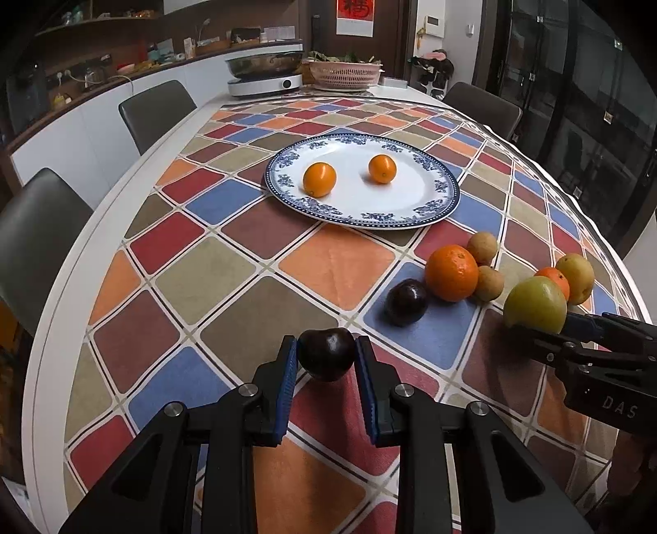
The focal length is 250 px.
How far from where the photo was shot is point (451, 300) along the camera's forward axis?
15.6 cm

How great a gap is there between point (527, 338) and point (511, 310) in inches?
1.02

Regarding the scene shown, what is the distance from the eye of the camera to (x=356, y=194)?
9.46 inches

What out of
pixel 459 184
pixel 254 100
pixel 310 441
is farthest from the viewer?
pixel 254 100

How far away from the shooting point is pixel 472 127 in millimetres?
495

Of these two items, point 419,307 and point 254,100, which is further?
point 254,100

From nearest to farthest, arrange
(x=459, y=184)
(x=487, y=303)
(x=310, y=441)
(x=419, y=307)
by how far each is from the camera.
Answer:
(x=310, y=441)
(x=419, y=307)
(x=487, y=303)
(x=459, y=184)

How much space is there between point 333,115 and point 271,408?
52.4 cm

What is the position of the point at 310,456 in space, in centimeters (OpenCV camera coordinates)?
(-0.8, 9.2, 10.7)

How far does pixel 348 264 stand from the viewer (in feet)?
0.615

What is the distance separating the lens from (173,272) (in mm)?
182

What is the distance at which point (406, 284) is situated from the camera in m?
0.149

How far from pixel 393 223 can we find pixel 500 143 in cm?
53.5

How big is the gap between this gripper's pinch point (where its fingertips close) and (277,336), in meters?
0.036

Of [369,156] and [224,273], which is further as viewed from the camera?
[369,156]

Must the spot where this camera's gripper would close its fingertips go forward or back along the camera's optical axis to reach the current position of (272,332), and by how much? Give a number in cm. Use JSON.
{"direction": "forward", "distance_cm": 2.2}

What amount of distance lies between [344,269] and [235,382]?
10.9 cm

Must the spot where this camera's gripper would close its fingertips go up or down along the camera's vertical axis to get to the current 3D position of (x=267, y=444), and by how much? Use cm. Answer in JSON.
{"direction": "down", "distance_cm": 1.7}

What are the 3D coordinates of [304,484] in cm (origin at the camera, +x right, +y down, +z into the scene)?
(-1.1, 10.5, 9.7)

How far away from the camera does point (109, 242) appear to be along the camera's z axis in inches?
8.15

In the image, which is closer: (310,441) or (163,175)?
(310,441)

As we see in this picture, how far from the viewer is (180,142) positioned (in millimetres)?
384

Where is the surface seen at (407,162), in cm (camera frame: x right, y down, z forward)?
(10.7, -15.2, 29.1)

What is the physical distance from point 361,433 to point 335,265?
0.386 feet

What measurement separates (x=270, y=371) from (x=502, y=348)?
155mm

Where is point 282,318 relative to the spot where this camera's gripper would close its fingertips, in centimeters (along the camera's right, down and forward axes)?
(-2.8, -1.0, 2.8)

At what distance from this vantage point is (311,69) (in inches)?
23.03
